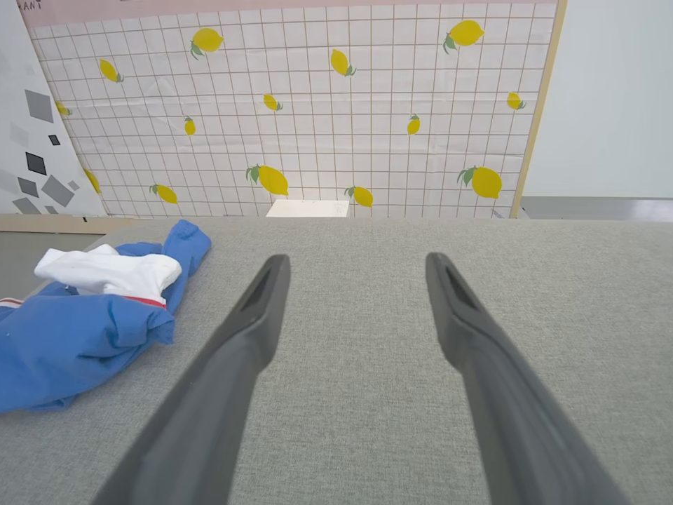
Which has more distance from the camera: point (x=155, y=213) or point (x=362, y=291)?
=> My answer is point (x=155, y=213).
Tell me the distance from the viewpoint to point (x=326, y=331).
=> Close to 11.2 inches.
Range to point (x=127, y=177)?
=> Around 40.1 inches.
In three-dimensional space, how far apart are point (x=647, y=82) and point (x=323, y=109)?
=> It's about 35.3 inches.
